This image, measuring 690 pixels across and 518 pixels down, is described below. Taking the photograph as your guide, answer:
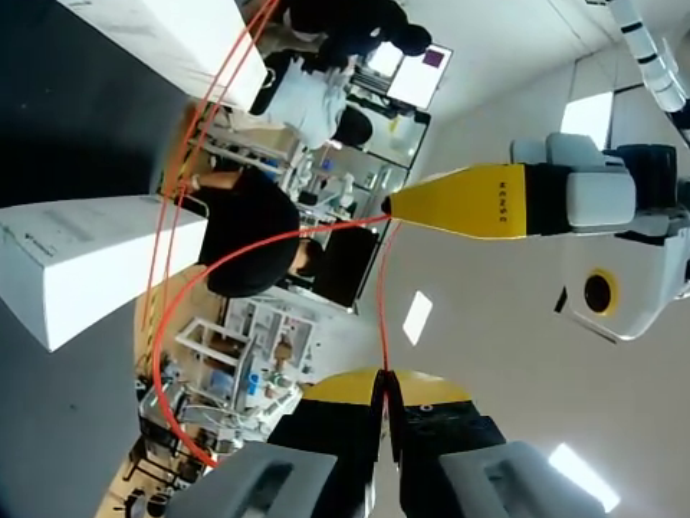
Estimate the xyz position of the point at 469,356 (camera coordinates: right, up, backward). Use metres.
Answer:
(1.107, -0.908, -2.509)

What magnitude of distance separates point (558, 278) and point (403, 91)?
1.850 metres

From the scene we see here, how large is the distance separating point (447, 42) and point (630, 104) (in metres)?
2.294

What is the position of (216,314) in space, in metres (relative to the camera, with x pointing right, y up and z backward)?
(-1.922, -0.830, -4.176)

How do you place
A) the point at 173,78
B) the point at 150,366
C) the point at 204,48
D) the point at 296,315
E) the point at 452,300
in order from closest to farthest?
the point at 204,48, the point at 173,78, the point at 150,366, the point at 452,300, the point at 296,315

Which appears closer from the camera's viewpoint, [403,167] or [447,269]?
[447,269]

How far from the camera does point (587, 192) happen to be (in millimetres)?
81

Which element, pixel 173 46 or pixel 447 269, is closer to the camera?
pixel 173 46

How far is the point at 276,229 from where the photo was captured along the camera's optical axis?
47.03 inches

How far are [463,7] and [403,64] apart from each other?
43.10 inches

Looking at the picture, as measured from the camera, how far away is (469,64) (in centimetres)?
304.3

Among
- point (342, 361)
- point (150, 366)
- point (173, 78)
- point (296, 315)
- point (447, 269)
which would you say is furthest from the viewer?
point (342, 361)

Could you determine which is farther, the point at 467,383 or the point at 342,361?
the point at 342,361

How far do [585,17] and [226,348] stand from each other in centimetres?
566.8

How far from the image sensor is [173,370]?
238.2 centimetres

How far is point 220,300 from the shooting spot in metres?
4.216

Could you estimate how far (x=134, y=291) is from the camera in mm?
235

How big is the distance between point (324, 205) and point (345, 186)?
32.0 cm

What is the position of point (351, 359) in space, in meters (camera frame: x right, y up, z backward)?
(0.078, -1.713, -5.019)

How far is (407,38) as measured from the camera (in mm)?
1375

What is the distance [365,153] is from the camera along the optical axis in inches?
232.98

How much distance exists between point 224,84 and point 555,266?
2.279 m

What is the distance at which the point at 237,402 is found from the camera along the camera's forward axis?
9.065 ft
